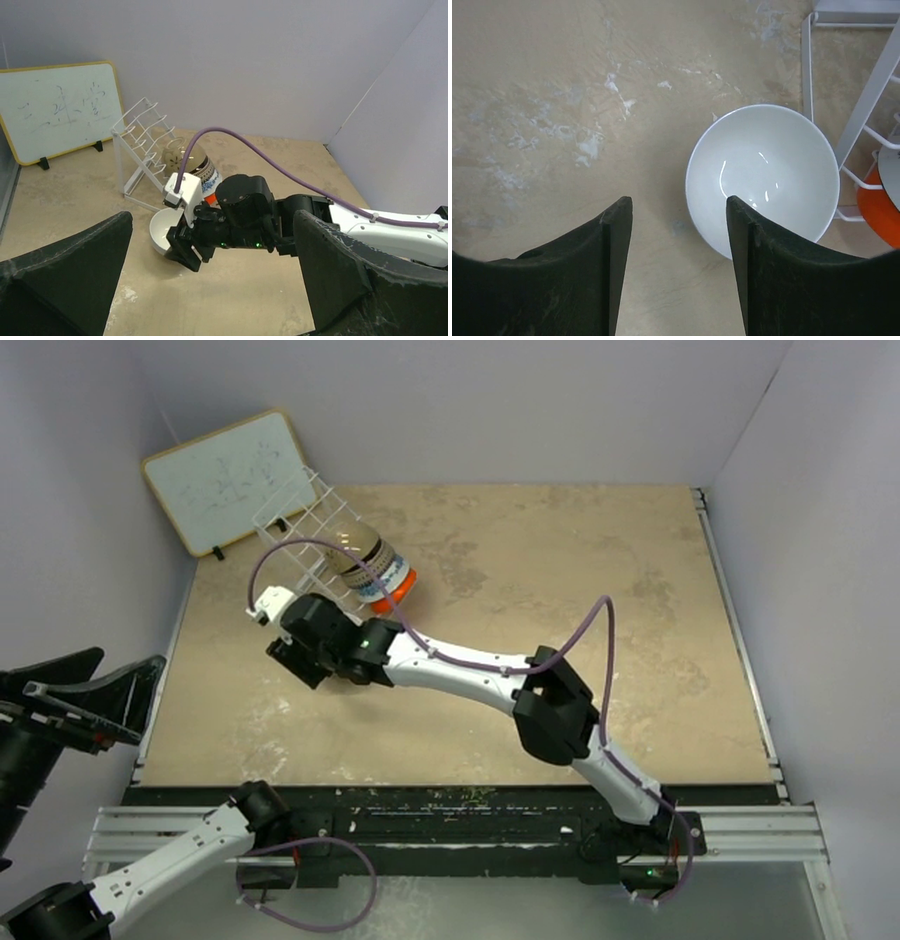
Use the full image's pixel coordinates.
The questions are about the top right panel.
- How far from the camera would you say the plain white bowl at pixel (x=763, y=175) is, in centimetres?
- 22.8 cm.
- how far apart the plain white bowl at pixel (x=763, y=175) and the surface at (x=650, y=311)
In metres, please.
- 0.165 m.
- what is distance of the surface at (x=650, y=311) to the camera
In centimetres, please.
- 25.8 cm.
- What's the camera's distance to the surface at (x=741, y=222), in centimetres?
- 10.9 cm.
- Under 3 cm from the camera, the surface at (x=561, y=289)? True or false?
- False.
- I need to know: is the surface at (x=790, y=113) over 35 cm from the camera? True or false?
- False.
